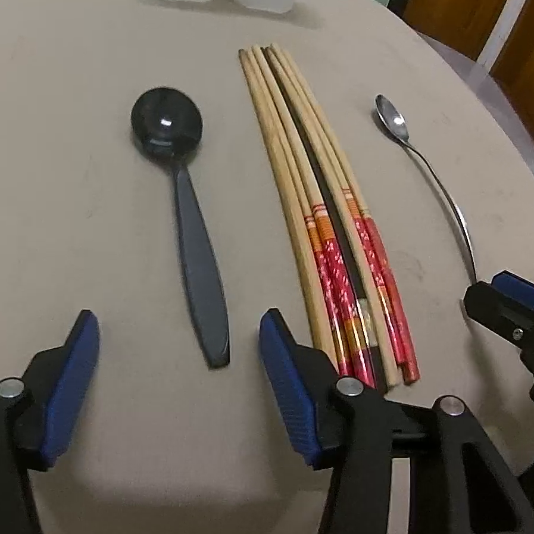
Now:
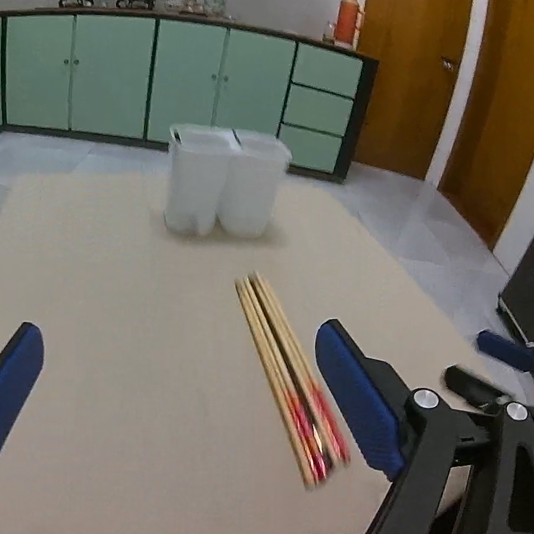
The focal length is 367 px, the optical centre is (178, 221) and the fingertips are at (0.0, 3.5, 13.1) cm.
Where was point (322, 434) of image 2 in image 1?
[373, 315]
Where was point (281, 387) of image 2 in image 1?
[300, 206]
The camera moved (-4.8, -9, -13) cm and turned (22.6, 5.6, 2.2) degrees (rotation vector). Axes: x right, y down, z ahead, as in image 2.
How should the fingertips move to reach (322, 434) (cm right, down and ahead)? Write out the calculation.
In image 1: (373, 315)
Lens distortion: too large to triangulate
Depth ≈ 24.6 cm
Right of the camera ≈ 11.8 cm
Down from the camera ≈ 17.4 cm
Offset = (right, down, depth) − fingertips = (11.8, 17.4, 24.6) − (0.0, 3.5, 13.1) = (11.8, 13.9, 11.5) cm
Would closing now pinch that exact spot? no
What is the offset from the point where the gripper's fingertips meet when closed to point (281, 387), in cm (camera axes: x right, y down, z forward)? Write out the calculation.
In image 1: (300, 206)
Lens distortion: too large to triangulate
Depth ≈ 28.7 cm
Right of the camera ≈ 9.0 cm
Down from the camera ≈ 14.5 cm
Offset = (right, down, depth) − fingertips = (9.0, 14.5, 28.7) − (0.0, 3.5, 13.1) = (9.0, 11.0, 15.6) cm
Would closing now pinch that exact spot? no
